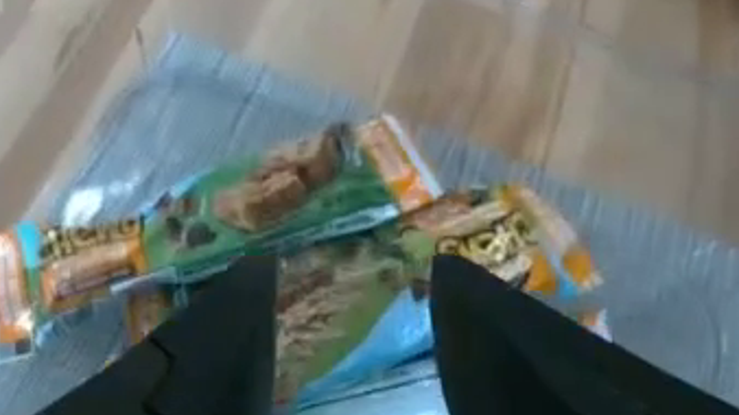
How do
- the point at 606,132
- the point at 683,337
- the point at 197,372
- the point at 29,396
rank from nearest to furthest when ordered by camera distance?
the point at 197,372
the point at 29,396
the point at 683,337
the point at 606,132

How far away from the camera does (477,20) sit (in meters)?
0.299

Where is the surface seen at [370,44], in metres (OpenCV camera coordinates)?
(0.000, -0.066, 0.286)

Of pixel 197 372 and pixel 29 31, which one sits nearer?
pixel 197 372

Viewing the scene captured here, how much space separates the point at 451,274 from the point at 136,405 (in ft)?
0.169

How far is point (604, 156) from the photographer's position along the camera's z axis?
280 millimetres

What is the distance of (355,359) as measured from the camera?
196 millimetres

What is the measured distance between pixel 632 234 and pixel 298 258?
0.422ft

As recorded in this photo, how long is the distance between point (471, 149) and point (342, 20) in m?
0.075

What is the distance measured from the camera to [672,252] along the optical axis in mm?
267

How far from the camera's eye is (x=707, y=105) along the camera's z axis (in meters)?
0.298

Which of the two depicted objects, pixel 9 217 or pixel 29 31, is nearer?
pixel 9 217

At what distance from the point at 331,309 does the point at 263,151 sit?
71 millimetres

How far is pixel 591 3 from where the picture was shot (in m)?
0.312

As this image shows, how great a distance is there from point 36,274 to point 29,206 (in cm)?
3.2

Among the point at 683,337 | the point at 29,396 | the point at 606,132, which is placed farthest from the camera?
the point at 606,132

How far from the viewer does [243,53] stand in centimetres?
27.6

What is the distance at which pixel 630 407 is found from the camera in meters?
0.066

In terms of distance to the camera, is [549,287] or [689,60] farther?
[689,60]

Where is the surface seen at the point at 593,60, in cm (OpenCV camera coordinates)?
(9.2, -6.1, 29.9)

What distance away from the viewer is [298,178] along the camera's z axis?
238mm

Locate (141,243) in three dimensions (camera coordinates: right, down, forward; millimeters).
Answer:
(-73, 12, 222)

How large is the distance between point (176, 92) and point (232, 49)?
0.097ft
